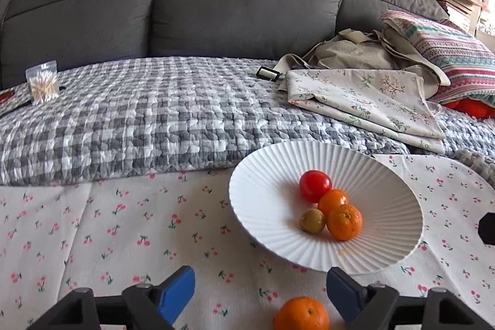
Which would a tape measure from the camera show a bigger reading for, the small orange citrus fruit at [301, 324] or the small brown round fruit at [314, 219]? the small brown round fruit
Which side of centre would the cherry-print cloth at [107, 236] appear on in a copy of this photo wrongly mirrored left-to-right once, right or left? right
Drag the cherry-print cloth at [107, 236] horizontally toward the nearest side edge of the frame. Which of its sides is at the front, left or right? left
